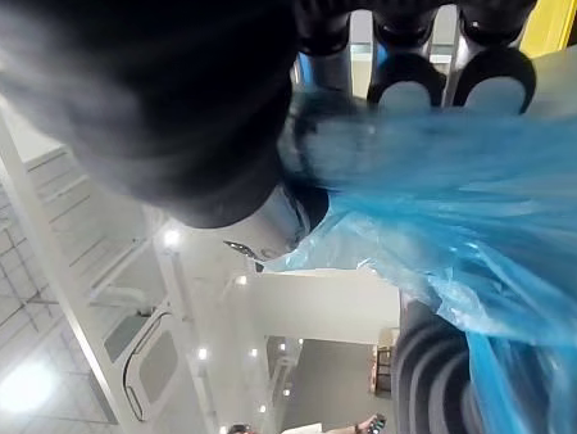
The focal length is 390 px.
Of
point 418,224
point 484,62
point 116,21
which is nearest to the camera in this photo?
point 116,21

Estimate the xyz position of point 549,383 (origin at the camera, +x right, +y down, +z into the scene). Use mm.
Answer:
(74, 47, 101)

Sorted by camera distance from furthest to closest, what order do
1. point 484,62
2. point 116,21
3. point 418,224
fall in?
point 418,224 > point 484,62 > point 116,21

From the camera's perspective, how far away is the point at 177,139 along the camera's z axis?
65 millimetres

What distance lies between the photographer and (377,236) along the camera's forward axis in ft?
0.425

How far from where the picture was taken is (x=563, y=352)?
101 mm

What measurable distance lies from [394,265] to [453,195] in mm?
32

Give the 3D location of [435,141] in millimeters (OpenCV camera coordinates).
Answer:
(41, -21, 106)

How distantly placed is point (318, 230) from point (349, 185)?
2.2 centimetres

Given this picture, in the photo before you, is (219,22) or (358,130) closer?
(219,22)

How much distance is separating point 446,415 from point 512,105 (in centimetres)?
11.7

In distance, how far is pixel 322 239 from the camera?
13.5 centimetres

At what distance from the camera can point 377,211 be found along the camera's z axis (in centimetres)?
12.4

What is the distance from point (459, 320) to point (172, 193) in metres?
0.097

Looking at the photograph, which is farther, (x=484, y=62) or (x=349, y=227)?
(x=349, y=227)

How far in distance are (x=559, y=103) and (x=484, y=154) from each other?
27 mm

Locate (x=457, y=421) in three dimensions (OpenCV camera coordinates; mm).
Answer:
(66, 80, 143)

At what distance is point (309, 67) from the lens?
0.368 feet

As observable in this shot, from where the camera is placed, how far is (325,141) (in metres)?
0.110

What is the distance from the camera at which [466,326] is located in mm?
119

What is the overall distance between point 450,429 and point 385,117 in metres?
0.122

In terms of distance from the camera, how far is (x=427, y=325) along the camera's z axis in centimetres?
15.8
